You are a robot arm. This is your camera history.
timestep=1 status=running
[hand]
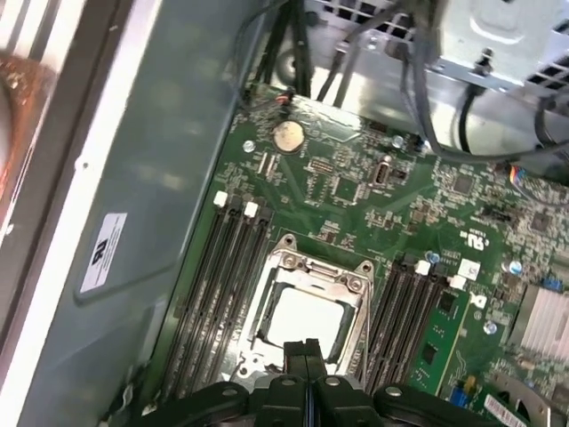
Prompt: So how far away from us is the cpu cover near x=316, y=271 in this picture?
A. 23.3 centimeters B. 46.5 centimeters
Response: A

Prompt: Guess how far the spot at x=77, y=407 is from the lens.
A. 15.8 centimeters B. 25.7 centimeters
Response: A

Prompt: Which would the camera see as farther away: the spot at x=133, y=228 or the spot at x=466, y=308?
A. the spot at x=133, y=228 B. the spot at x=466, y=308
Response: B

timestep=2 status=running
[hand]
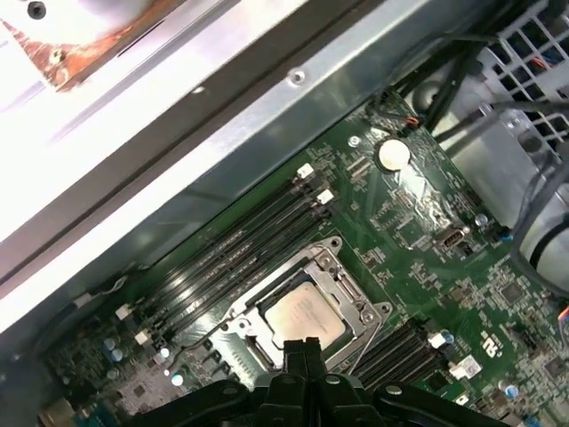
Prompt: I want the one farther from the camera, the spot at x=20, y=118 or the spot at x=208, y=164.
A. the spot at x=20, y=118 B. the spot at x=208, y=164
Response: A

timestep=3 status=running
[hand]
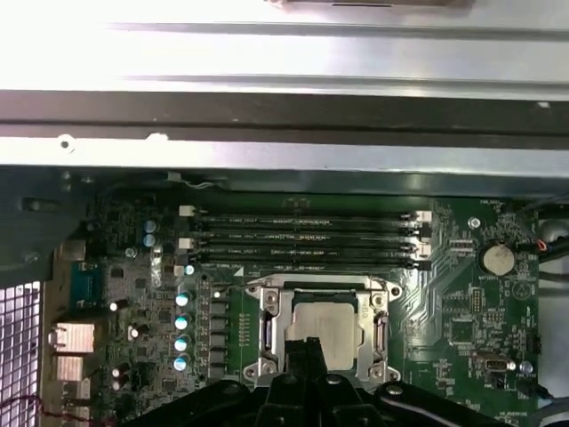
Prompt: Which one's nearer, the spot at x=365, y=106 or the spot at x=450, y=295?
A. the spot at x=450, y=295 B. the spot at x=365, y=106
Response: B

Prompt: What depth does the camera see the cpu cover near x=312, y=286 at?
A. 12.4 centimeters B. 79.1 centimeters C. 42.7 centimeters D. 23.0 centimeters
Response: D

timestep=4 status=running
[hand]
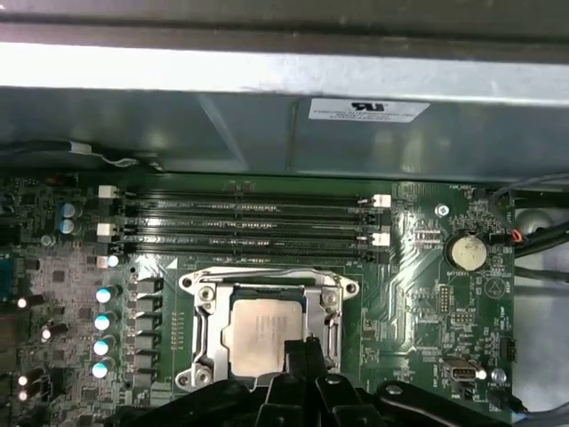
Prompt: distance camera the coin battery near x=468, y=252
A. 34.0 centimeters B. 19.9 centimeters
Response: B

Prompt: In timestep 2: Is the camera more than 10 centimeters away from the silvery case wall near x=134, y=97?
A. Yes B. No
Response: A

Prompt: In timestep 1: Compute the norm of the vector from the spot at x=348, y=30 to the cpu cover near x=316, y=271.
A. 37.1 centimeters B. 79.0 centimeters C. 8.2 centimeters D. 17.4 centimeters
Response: D

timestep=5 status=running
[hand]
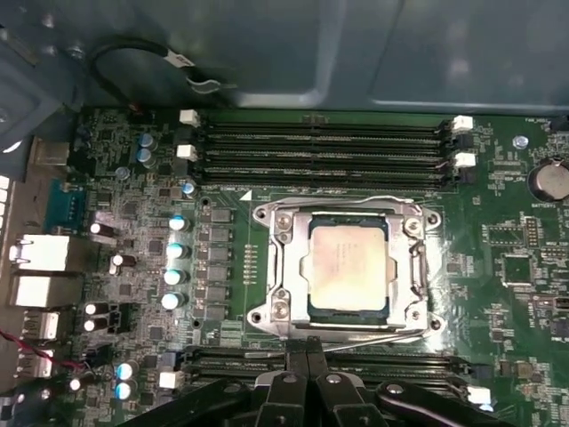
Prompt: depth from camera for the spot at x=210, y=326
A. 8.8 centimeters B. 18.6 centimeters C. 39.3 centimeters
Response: B

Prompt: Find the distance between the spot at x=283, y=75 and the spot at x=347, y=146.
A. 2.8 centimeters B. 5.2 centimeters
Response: B

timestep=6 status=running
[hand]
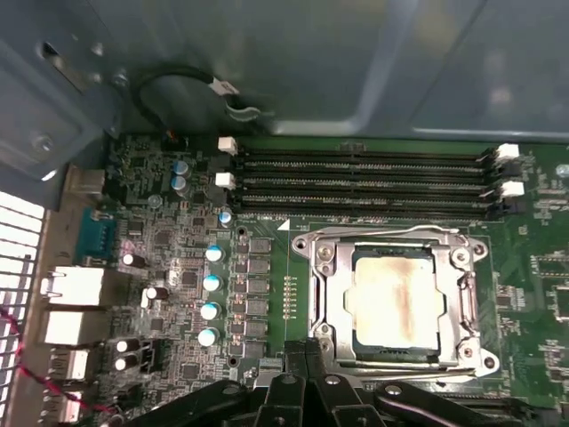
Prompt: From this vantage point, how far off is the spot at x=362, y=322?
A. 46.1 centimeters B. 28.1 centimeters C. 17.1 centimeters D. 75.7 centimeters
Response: C

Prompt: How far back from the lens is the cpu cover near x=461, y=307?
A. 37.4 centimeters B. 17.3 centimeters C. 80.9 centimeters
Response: B

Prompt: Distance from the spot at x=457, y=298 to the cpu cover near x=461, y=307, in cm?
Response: 0.5 centimeters

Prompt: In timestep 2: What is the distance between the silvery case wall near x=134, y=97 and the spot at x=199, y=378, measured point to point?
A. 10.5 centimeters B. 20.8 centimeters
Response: B

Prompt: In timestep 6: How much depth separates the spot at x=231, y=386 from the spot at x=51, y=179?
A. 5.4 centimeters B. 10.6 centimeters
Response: A

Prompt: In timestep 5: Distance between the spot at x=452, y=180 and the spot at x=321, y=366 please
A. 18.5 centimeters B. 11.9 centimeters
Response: B

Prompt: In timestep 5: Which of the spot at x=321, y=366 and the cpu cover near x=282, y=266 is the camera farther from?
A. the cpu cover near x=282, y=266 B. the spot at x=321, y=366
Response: A

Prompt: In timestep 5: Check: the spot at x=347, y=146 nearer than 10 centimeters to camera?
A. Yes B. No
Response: B

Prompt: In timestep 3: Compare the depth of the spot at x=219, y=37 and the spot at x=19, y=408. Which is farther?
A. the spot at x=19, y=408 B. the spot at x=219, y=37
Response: B

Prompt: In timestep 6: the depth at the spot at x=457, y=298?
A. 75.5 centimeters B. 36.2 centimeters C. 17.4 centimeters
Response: C

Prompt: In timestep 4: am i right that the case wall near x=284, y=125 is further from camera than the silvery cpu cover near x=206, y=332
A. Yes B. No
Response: B

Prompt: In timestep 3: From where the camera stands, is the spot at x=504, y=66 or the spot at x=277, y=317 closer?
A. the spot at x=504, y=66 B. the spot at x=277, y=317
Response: B

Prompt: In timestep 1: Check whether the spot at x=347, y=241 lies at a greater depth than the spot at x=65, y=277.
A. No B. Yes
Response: B

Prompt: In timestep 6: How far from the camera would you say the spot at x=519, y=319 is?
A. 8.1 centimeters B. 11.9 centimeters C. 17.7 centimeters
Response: C

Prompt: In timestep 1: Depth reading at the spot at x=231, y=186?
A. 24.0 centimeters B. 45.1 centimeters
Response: A

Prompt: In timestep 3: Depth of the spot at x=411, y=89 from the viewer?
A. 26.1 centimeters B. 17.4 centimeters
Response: A

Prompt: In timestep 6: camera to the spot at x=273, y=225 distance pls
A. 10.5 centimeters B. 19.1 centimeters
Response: B

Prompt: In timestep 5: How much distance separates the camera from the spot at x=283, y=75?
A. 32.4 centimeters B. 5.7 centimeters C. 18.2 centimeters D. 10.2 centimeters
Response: C

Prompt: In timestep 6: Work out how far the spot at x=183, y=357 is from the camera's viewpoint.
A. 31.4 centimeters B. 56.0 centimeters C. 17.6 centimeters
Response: C

